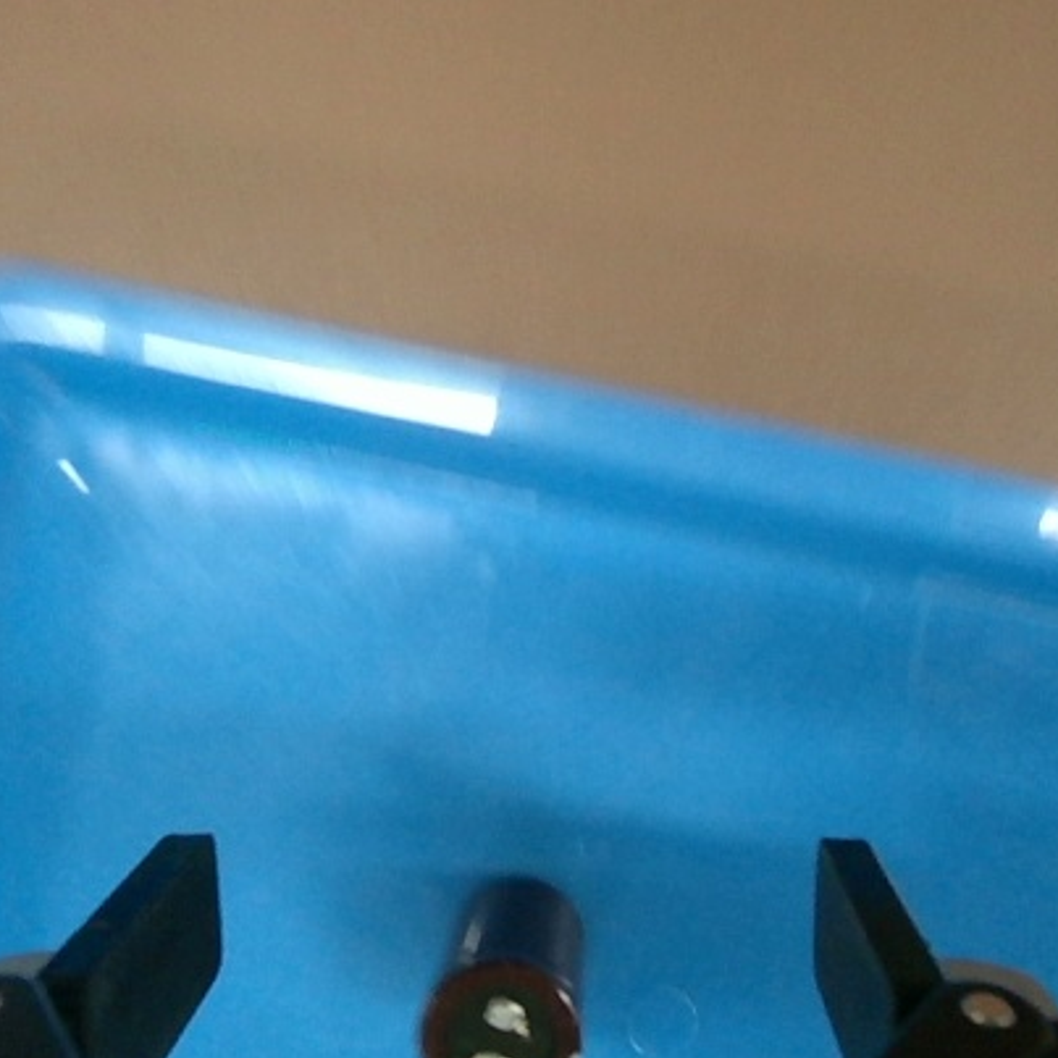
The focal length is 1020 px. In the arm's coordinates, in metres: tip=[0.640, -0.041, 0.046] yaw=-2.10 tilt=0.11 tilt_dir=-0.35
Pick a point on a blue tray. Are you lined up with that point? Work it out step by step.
Blue tray: at (395, 618)
Spot straight below the gripper: (538, 804)
Gap right in the image ≈ -0.030 m
Gap up in the image ≈ 0.041 m
Image right, in the arm's axes = (cos(yaw), sin(yaw)) = (cos(-2.10), sin(-2.10)) = (-0.505, -0.863)
Image up, in the arm's axes = (-sin(yaw), cos(yaw)) = (0.863, -0.505)
Move = gap right × image right + gap up × image up = -0.030 × (-0.505, -0.863) + 0.041 × (0.863, -0.505) = (0.051, 0.005) m
Goal = tip + move = (0.640, -0.041) + (0.051, 0.005) = (0.691, -0.036) m
Length of the move = √(0.051² + 0.005²) = 0.051 m
Lined up (within 0.02 m)? 0.051 ≥ 0.02, so no
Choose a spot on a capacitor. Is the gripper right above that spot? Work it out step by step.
Capacitor: at (500, 1027)
Spot straight below the gripper: (538, 804)
Gap right in the image ≈ -0.003 m
Gap up in the image ≈ -0.019 m
Image right, in the arm's axes = (cos(yaw), sin(yaw)) = (cos(-2.10), sin(-2.10)) = (-0.505, -0.863)
Image up, in the arm's axes = (-sin(yaw), cos(yaw)) = (0.863, -0.505)
Move = gap right × image right + gap up × image up = -0.003 × (-0.505, -0.863) + (-0.019) × (0.863, -0.505) = (-0.015, 0.012) m
Goal = tip + move = (0.640, -0.041) + (-0.015, 0.012) = (0.625, -0.029) m
Length of the move = √((-0.015)² + 0.012²) = 0.019 m
Lined up (within 0.02 m)? 0.019 < 0.02, so yes
